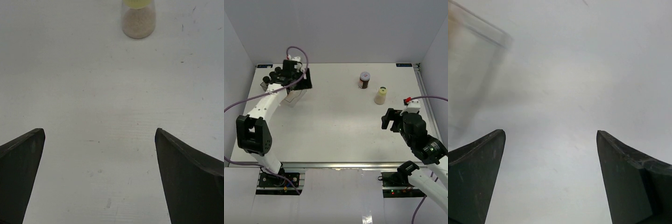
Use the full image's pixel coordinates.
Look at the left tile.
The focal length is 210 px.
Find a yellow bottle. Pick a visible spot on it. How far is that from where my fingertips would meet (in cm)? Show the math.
Where the fingertips would meet: pixel (99, 134), depth ≈ 14.9 cm
Yellow bottle: pixel (137, 10), depth ≈ 32.3 cm
Forward = object depth − fingertip depth = 32.3 − 14.9 = 17.4 cm
Right of the fingertips ≈ 5.3 cm
Down from the fingertips ≈ -17.4 cm
Straight-line distance = √(forward² + right² + down²) = √(17.4² + 5.3² + (-17.4)²) = 25.2 cm
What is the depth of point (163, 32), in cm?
38.4
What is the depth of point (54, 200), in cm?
34.6
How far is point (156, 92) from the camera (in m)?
0.360
